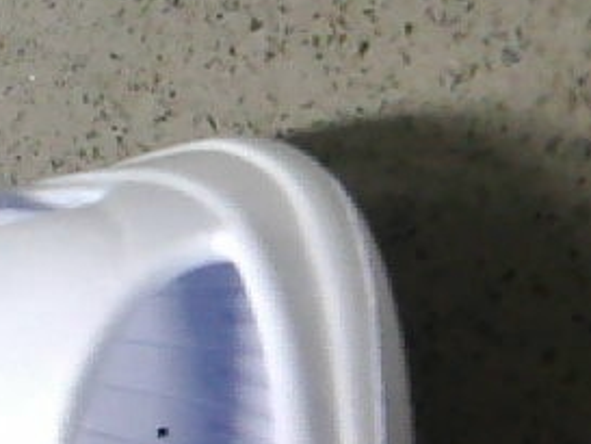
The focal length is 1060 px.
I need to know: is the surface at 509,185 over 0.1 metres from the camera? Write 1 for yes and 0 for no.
1
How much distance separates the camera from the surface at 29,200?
Approximately 0.165 metres.
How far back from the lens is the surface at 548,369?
Approximately 0.154 metres.
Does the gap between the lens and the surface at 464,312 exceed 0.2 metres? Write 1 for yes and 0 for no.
0
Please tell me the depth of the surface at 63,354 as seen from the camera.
Approximately 0.133 metres.
